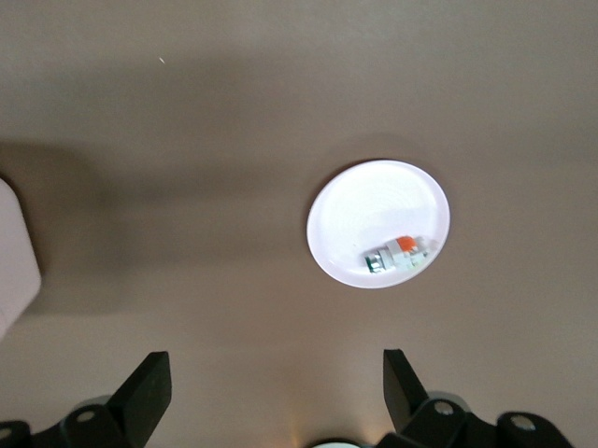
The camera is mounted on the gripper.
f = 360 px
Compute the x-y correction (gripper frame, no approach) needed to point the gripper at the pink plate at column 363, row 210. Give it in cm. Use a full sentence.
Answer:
The alignment correction needed for the pink plate at column 363, row 210 in the gripper's frame is 9.6 centimeters right and 4.3 centimeters up.
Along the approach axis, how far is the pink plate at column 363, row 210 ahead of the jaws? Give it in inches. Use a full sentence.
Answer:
To be level with the pink plate at column 363, row 210, the gripper must still advance 12.3 inches.
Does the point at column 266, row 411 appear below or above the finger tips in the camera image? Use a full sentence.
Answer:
The point at column 266, row 411 appears below the finger tips in the camera image.
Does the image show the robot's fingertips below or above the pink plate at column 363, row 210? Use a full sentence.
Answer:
In the image, the robot's fingertips are below the pink plate at column 363, row 210.
